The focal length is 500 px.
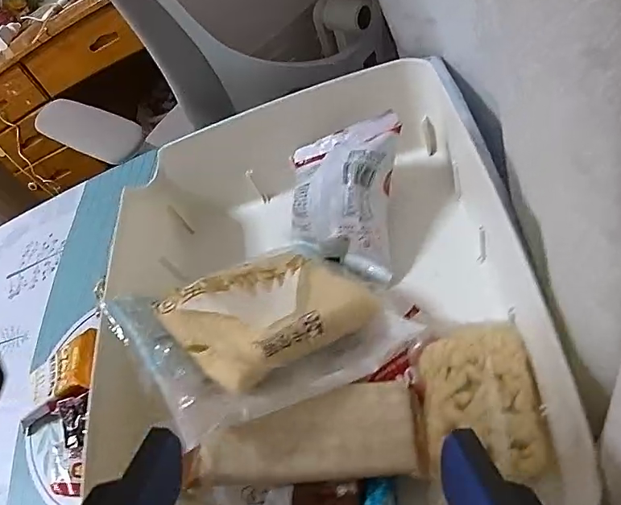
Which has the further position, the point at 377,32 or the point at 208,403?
the point at 377,32

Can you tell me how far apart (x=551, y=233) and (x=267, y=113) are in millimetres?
247

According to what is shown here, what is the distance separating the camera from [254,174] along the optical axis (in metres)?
0.41

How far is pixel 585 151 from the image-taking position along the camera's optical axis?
4.17 inches

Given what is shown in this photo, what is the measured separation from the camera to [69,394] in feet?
1.11

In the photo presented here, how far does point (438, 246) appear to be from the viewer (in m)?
0.34

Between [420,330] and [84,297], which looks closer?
[420,330]

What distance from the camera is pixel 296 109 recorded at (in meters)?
0.36

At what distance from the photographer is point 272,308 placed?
277 mm

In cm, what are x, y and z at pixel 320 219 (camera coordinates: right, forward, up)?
(0.6, 32.1, 2.2)

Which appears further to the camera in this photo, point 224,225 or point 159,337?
point 224,225

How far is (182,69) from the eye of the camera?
1.659ft

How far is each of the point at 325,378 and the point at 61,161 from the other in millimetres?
1407

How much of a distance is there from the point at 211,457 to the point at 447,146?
0.27 meters

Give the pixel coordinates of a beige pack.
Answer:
[309,437]

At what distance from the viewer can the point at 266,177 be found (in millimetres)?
407

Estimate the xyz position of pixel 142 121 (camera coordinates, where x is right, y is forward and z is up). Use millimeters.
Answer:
(-565, 1565, 454)

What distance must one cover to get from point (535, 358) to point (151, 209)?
0.30 meters
